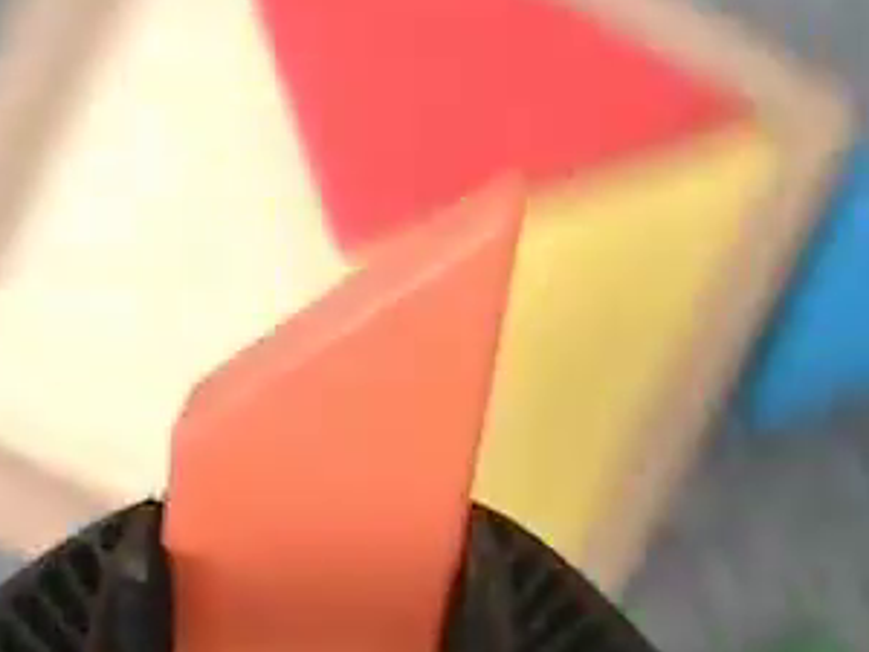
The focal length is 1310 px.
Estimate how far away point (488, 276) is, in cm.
11.4
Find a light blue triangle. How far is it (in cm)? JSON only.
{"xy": [844, 323], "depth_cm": 20.6}
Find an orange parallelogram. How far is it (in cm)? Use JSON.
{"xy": [322, 467], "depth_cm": 11.9}
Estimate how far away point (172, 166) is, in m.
0.204
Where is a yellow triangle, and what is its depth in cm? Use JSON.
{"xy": [627, 308], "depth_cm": 20.3}
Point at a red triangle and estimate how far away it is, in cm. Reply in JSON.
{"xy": [409, 47], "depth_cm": 19.8}
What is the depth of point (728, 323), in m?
0.205
